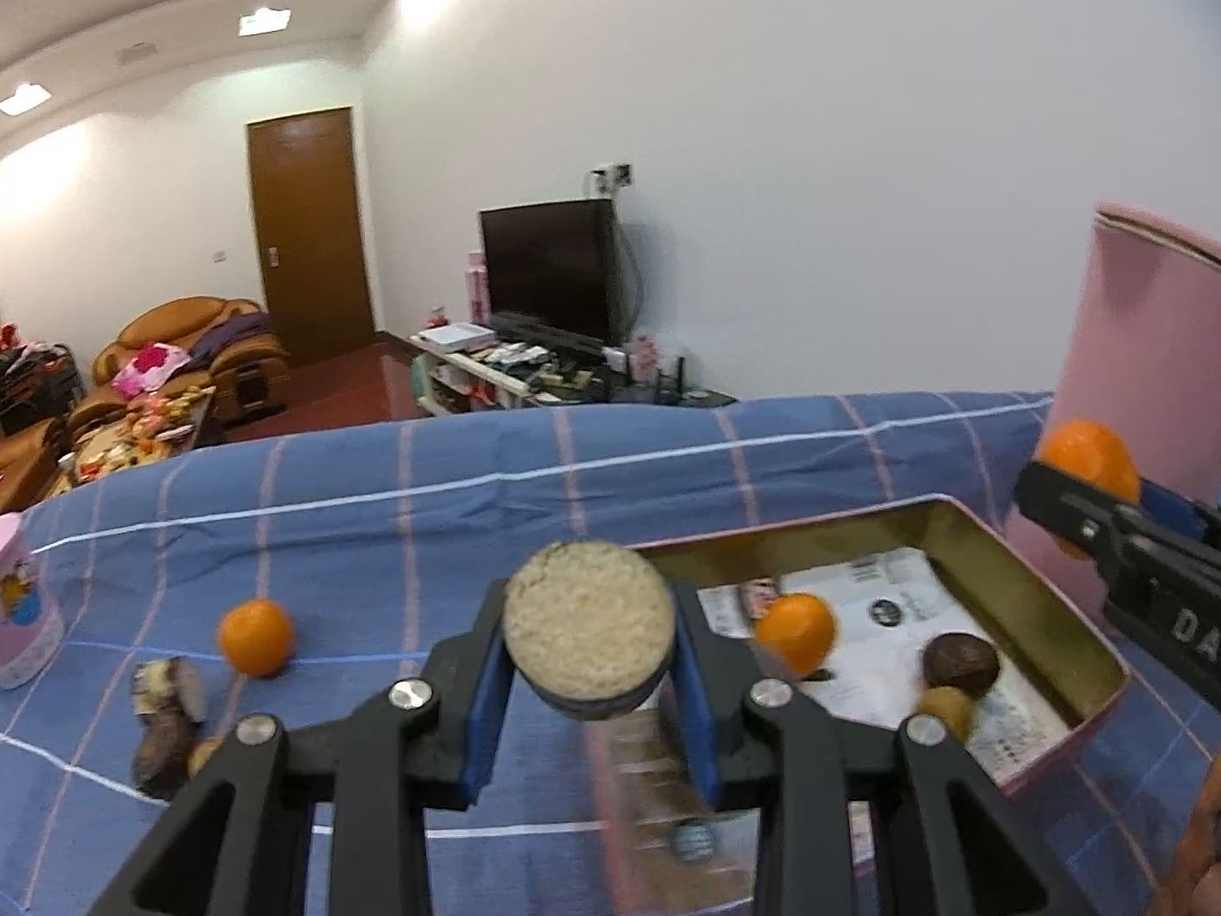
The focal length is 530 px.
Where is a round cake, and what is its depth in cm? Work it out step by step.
Pixel: (589, 610)
Edge pixels: (503, 630), (673, 630)
Apparent size = 673 − 503 = 170 px
Actual size ≈ 3.2 cm
Depth = focal length × actual size / apparent size = 530 × 3.2 / 170 = 10.0 cm
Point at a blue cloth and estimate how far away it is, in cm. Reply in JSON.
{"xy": [380, 533], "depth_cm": 26.1}
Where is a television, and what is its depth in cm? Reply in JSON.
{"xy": [551, 254], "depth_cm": 164.4}
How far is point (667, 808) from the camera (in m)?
0.152
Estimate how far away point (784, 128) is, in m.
0.985
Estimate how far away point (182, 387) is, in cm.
214.7
